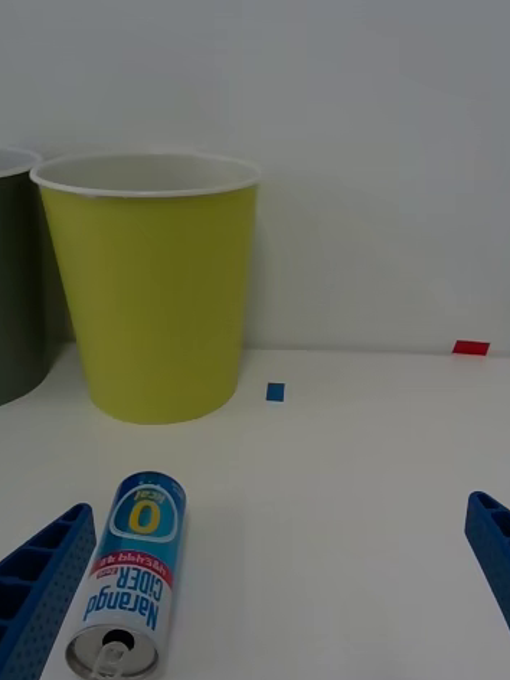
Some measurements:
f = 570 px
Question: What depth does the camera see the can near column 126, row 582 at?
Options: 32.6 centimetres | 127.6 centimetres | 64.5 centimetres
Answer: 32.6 centimetres

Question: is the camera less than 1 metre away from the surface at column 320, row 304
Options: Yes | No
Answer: Yes

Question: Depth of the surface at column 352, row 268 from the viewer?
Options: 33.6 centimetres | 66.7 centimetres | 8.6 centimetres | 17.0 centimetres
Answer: 66.7 centimetres

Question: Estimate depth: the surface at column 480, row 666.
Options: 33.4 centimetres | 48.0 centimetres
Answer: 33.4 centimetres

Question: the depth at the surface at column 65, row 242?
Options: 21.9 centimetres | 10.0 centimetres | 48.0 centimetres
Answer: 48.0 centimetres

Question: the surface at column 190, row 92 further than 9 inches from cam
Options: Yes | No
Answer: Yes

